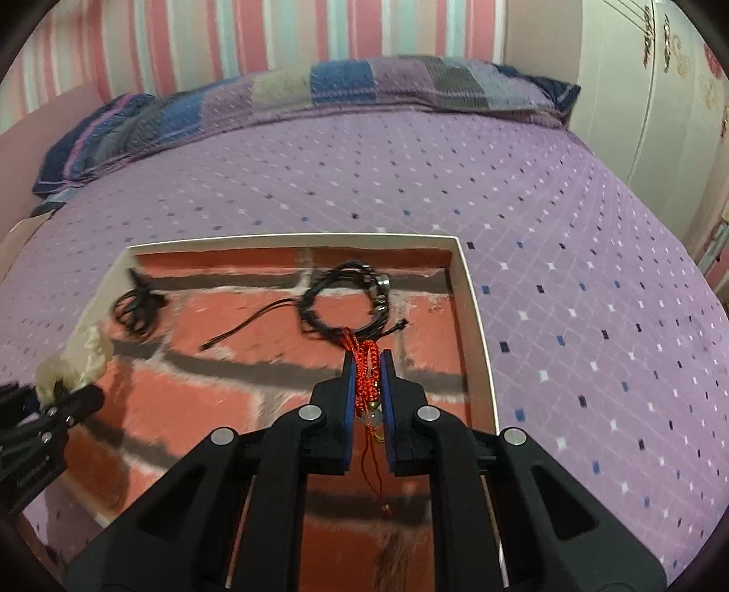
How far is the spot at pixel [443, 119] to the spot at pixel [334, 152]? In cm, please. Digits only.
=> 32.6
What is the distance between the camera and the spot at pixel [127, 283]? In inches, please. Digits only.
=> 8.8
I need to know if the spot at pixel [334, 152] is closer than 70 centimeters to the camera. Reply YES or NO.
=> YES
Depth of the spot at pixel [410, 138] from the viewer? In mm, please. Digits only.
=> 457
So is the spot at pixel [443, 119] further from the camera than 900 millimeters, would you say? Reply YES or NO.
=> NO
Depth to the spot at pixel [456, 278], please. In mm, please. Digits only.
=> 198
